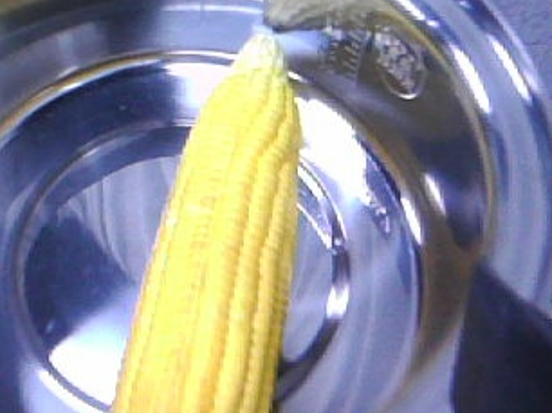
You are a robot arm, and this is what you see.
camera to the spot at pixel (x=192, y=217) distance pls 27.8 centimetres.
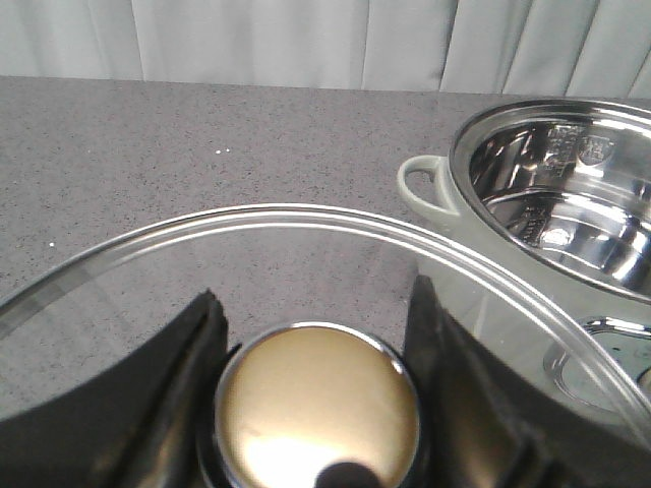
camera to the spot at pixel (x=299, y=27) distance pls 68.8 centimetres.
